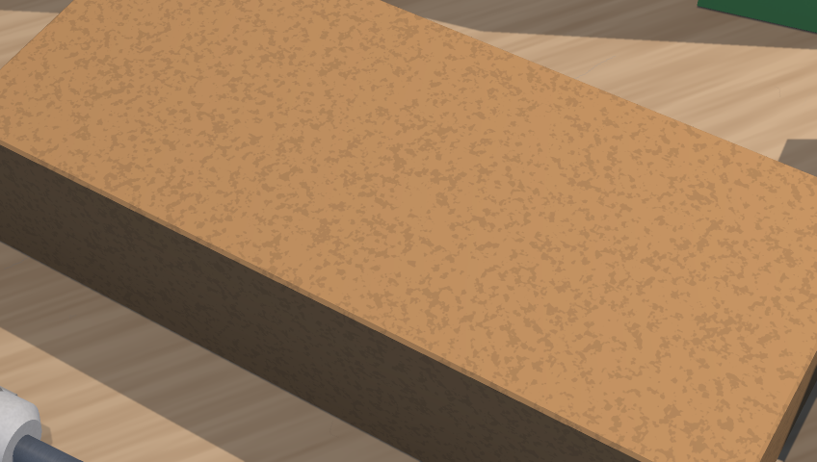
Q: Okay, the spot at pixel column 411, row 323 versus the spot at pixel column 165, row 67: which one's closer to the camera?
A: the spot at pixel column 411, row 323
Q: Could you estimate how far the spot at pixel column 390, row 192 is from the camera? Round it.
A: 33 cm
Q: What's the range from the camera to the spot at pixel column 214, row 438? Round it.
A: 35 cm
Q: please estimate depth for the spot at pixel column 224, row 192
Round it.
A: 33 cm
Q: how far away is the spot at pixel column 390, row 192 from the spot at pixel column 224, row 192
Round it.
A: 4 cm
